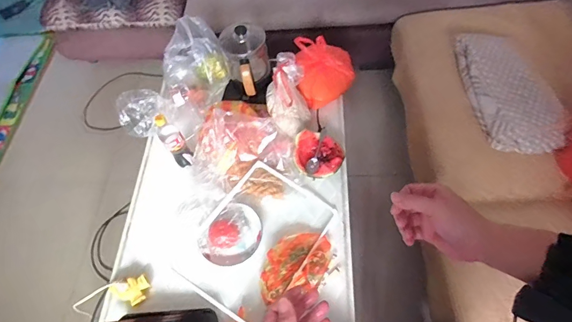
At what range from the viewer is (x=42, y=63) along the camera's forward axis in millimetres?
2197

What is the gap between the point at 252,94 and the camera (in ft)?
4.175

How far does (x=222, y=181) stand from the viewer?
1.142 metres

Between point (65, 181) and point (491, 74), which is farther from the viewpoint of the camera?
point (65, 181)

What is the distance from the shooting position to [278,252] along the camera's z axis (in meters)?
1.032

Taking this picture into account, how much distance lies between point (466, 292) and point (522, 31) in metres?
1.001

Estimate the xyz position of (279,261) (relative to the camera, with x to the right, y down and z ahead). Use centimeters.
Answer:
(-1.6, 26.7, 101.4)

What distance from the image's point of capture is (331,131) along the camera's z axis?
4.079 ft

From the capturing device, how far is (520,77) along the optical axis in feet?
4.121

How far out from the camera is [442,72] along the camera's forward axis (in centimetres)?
134.4

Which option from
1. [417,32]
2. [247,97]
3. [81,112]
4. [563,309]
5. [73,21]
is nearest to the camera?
[563,309]

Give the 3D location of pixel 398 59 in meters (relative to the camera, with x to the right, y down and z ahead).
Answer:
(0.464, -0.418, 1.529)

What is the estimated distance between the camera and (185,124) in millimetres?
1273

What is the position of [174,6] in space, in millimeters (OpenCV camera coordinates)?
(-528, -733, 1788)

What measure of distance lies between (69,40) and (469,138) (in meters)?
2.076

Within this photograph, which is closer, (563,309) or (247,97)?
(563,309)

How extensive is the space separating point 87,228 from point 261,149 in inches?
42.92

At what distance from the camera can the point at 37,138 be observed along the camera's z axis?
198.5cm

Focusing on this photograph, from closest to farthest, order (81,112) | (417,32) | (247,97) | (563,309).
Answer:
1. (563,309)
2. (247,97)
3. (417,32)
4. (81,112)

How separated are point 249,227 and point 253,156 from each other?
0.224 metres

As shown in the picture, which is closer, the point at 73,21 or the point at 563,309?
the point at 563,309

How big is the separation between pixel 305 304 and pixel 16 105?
7.361 feet

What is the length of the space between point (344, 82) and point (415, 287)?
2.700ft
